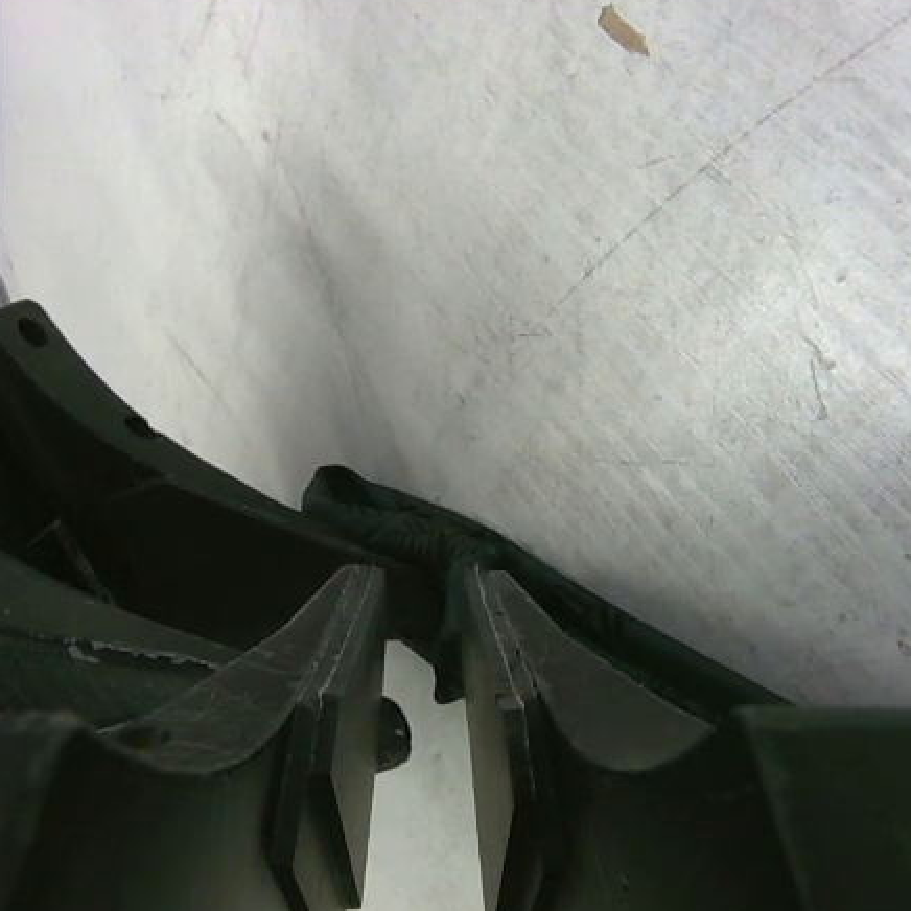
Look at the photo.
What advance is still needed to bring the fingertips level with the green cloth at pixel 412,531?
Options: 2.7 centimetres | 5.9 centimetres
2.7 centimetres
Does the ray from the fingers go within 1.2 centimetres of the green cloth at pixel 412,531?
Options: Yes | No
No
